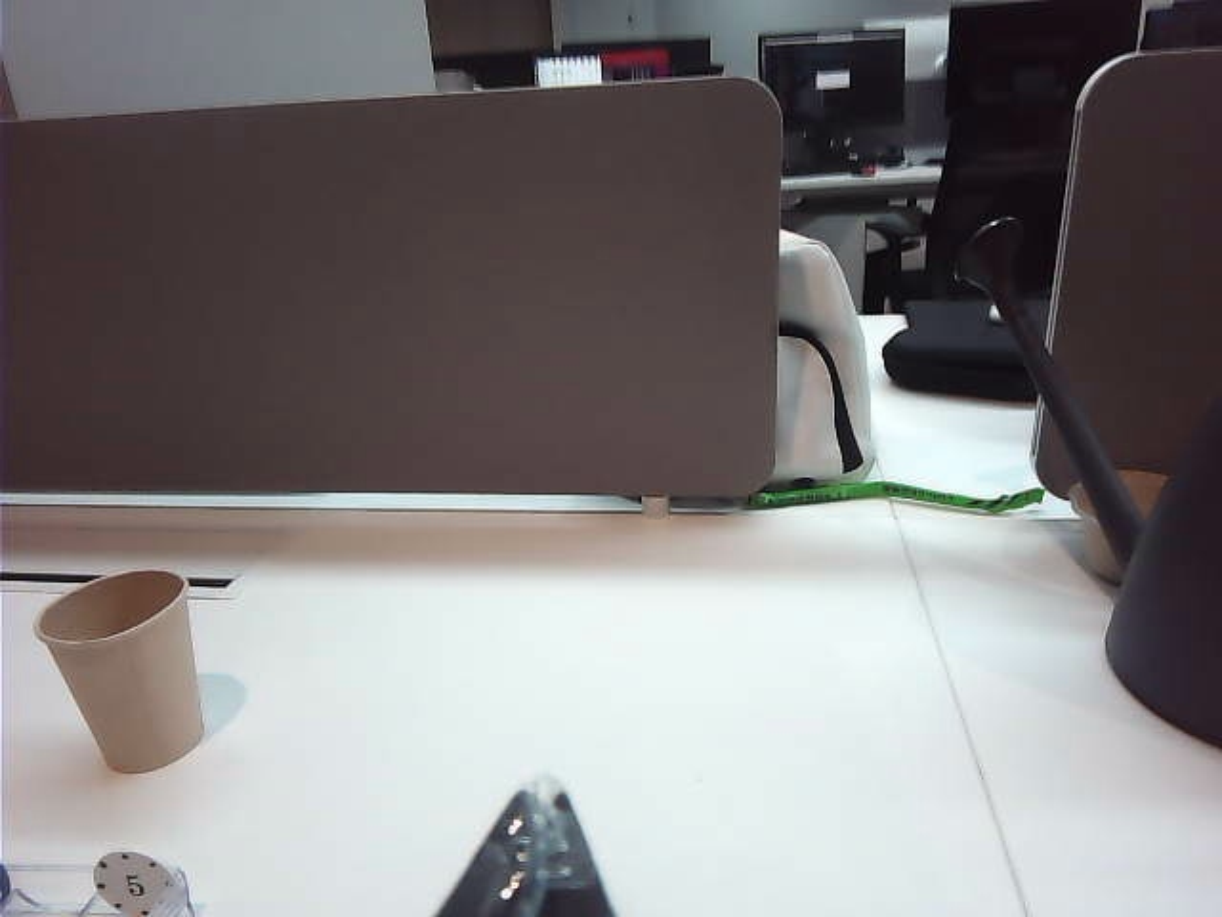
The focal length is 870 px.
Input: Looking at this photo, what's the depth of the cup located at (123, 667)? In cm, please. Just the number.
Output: 45.0
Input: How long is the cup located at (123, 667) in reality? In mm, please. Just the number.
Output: 111
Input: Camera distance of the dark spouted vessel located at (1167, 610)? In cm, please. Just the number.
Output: 46.9
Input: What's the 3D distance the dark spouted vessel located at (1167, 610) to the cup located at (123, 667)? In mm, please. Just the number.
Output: 551
